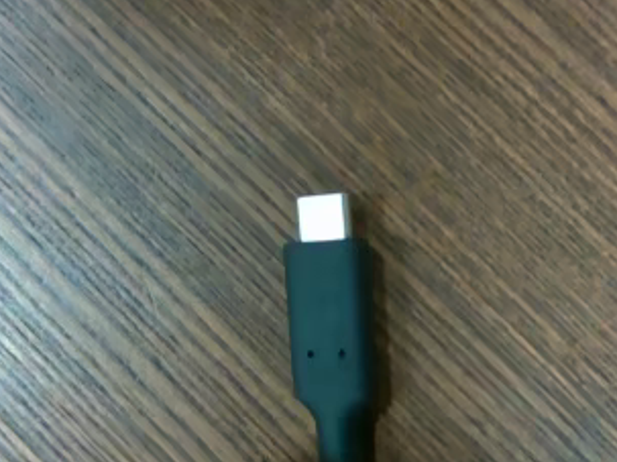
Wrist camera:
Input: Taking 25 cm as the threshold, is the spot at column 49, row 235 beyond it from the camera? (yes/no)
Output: No.
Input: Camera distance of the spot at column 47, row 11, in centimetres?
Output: ~10.4 cm.
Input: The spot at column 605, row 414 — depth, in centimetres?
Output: ~9.2 cm.
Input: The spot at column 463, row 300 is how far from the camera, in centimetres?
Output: ~9.5 cm.
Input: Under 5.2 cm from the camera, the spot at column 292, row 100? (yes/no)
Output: No.
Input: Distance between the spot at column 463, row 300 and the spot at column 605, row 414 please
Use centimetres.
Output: ~2.6 cm.
